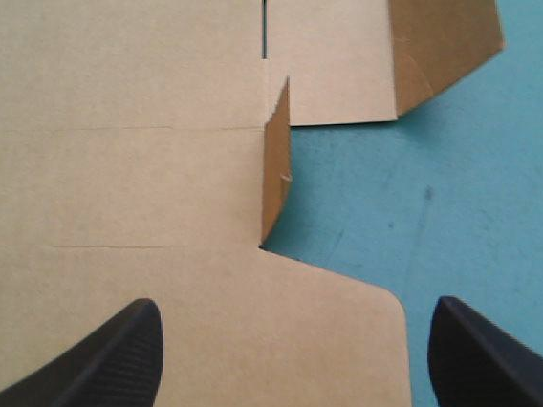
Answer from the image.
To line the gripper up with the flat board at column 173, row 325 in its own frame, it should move 8cm to the left and 12cm down.
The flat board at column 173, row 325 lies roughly 23cm from the fingertips.
